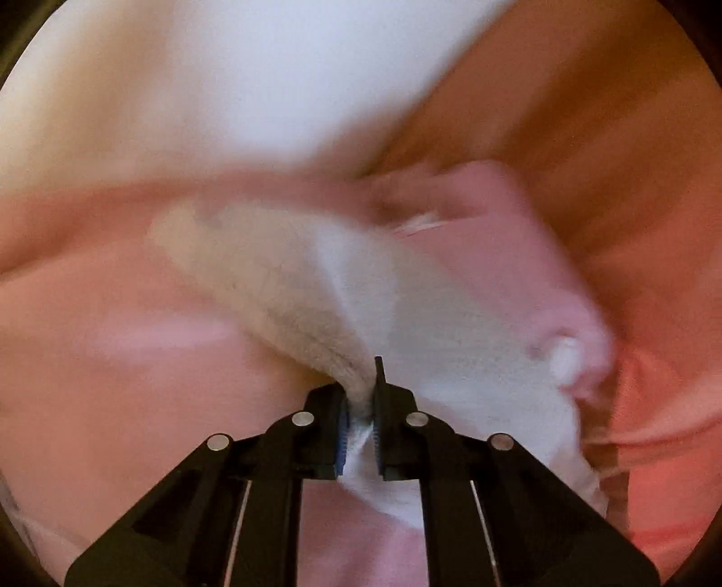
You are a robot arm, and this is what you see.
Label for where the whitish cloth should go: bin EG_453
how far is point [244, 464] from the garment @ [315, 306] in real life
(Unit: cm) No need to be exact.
I'd say 7cm.

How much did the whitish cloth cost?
I can't tell its price from the photo.

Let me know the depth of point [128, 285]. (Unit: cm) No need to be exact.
Close to 10cm.

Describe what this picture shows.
A dark two-fingered gripper is pinching a whitish piece of cloth, with pink, orange and white fabric around it.

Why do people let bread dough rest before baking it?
Resting gives the yeast time to make gas, so the dough rises and the bread turns out lighter.

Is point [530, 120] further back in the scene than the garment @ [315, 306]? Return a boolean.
True

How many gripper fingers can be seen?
Two fingers

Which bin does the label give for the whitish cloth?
The label gives bin EG_453.

